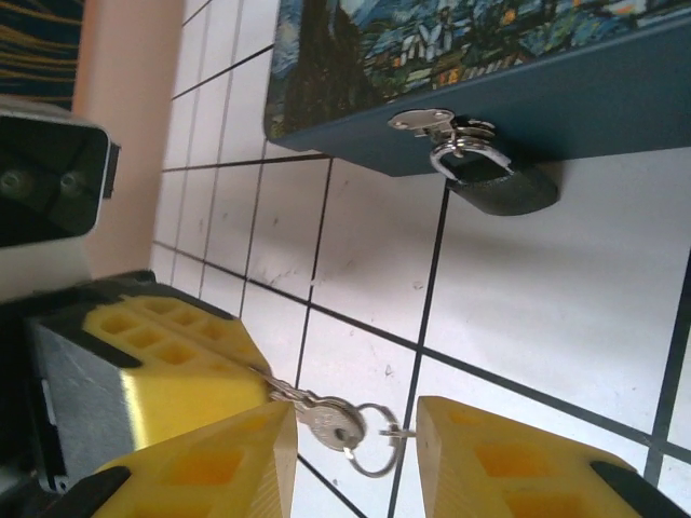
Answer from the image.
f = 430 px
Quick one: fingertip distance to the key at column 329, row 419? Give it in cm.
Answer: Close to 2.7 centimeters.
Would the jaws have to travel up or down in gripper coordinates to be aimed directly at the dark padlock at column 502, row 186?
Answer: Shift up.
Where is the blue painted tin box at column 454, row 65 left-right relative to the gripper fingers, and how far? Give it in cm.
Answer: About 2.5 centimeters right, I think.
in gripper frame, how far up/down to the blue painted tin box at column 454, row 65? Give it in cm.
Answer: The gripper should go 6.9 centimeters up.
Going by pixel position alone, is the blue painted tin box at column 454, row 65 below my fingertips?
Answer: No.
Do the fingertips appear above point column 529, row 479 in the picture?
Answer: Yes.
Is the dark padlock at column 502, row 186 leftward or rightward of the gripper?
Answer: Pretty sure it's right.
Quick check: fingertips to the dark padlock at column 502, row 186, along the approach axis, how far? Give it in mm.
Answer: Close to 81 millimeters.
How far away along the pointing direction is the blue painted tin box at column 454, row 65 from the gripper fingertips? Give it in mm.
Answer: It's 51 millimeters.
